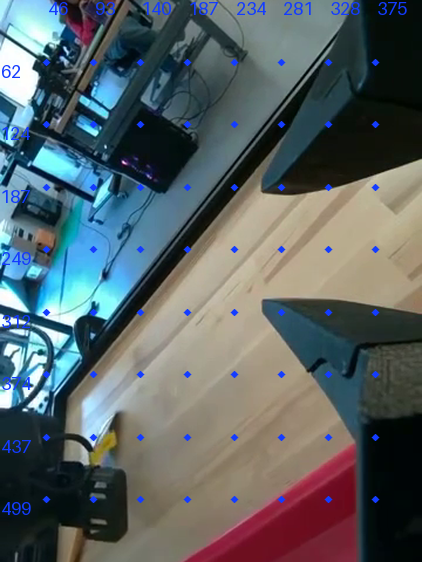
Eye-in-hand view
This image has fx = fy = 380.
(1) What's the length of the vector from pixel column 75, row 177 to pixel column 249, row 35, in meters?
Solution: roughly 2.8 m
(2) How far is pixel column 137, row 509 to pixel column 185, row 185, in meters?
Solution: Just about 2.6 m.
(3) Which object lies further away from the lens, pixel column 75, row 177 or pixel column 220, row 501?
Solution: Pixel column 75, row 177.
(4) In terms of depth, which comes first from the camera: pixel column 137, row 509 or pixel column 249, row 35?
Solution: It looks like pixel column 137, row 509 is nearer.
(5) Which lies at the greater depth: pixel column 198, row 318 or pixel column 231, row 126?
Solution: That's pixel column 231, row 126.
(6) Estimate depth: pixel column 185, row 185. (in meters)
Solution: I'd estimate 2.8 m.
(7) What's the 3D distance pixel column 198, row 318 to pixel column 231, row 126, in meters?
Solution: roughly 2.4 m
